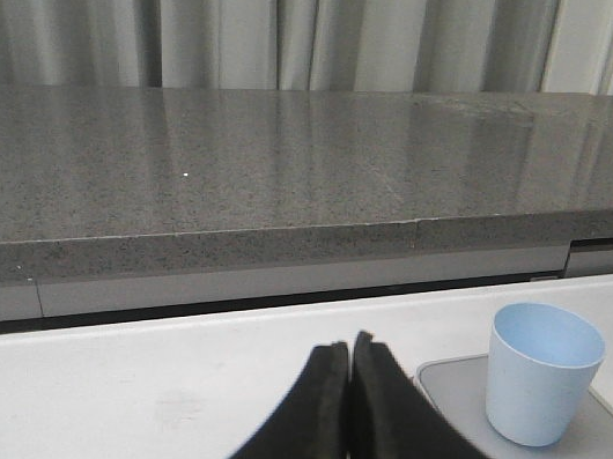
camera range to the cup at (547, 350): 411 mm.
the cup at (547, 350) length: 99 mm.
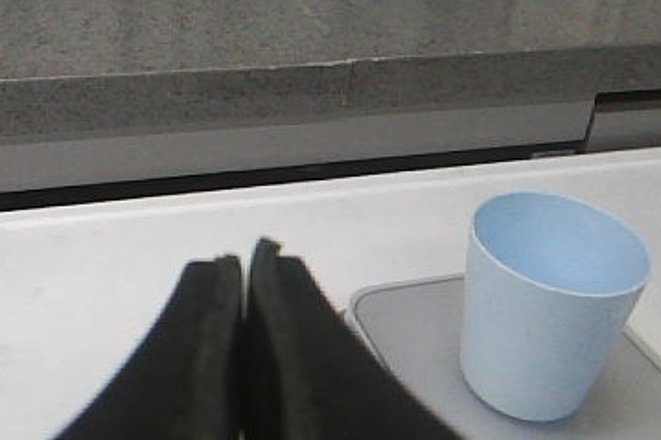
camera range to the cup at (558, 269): 412 mm.
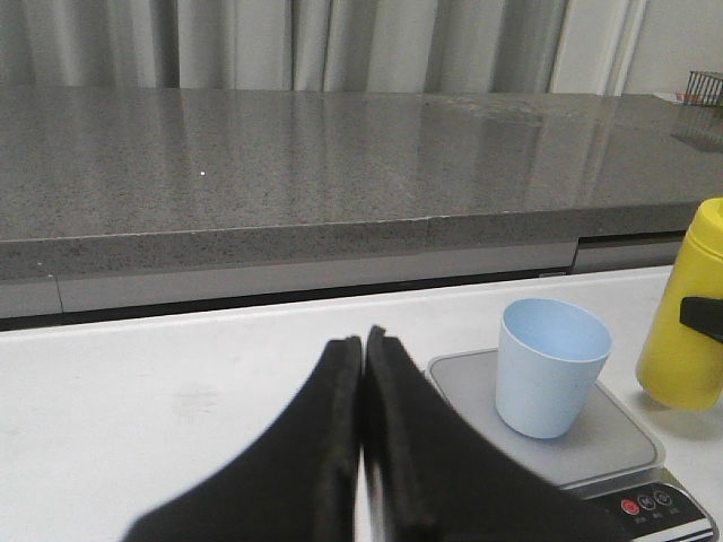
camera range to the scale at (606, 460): 392 mm.
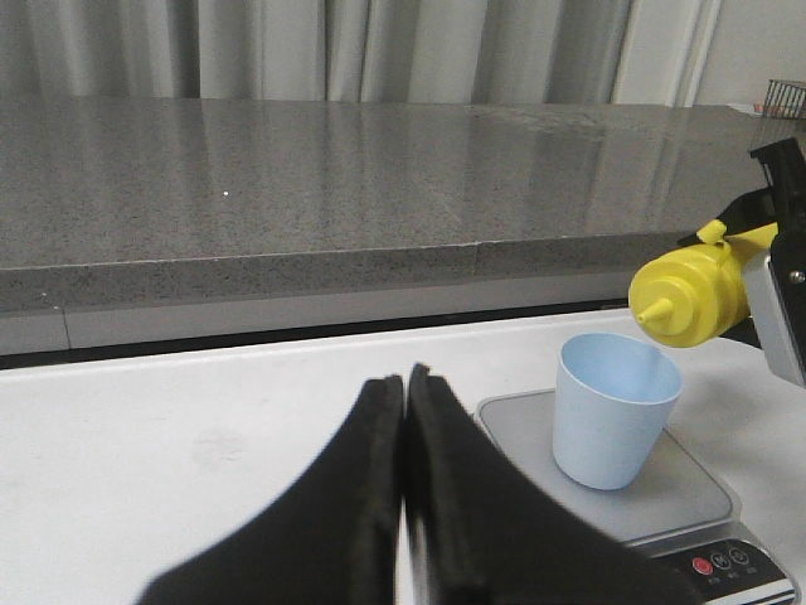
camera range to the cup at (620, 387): 411 mm.
